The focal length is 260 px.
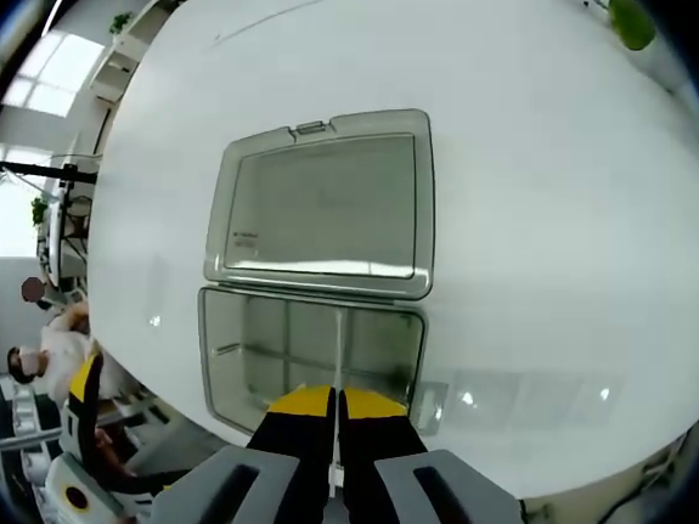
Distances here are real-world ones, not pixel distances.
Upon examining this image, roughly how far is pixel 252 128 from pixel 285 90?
1.98 inches

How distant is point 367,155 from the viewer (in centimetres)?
15.3

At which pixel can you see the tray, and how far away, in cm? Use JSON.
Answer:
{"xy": [225, 347], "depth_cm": 19.1}

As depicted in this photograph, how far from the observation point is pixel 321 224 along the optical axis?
0.525ft

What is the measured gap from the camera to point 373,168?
0.497 feet

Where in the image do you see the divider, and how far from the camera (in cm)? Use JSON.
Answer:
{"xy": [338, 341], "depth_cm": 18.1}

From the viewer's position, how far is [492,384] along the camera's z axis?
145mm

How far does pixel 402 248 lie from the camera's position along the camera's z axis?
14.2 centimetres

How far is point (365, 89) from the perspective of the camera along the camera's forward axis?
7.14 inches

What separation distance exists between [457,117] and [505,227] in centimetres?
8.8

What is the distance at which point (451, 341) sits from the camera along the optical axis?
157 millimetres

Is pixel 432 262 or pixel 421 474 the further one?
pixel 432 262

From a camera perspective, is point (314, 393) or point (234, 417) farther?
point (234, 417)

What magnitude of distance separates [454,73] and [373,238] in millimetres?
161

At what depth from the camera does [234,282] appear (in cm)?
16.8

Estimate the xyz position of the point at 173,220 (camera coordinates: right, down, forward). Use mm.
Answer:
(-210, -52, 254)

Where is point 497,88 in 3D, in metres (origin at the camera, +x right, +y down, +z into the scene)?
(0.121, -0.141, 0.146)

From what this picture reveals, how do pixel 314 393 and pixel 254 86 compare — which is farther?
pixel 254 86

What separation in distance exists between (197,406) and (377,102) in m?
0.376
